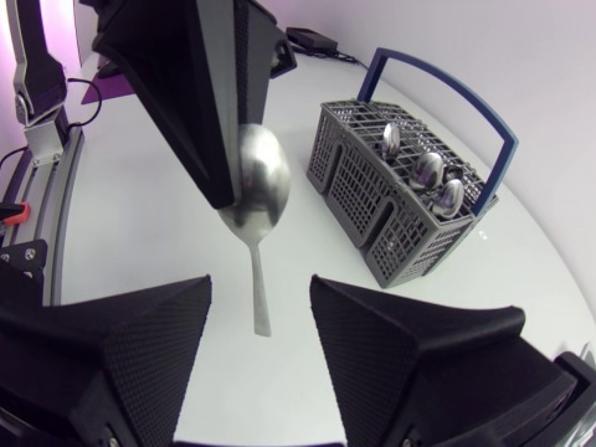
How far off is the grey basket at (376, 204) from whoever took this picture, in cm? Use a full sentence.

Measured from the camera, the grey basket at (376, 204) is 30.1cm away.

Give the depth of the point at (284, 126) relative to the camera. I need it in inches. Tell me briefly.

The point at (284, 126) sits 20.3in from the camera.

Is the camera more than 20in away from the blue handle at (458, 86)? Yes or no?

No

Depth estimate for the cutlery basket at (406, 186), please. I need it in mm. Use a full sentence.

Seen from the camera, the cutlery basket at (406, 186) lies at a depth of 251mm.

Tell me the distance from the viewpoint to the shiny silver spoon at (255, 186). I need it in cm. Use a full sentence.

Relative to the camera, the shiny silver spoon at (255, 186) sits at a depth of 10.0cm.

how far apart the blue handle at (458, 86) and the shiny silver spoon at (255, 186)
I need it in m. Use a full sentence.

The estimated distance from the shiny silver spoon at (255, 186) to the blue handle at (458, 86) is 0.253m.

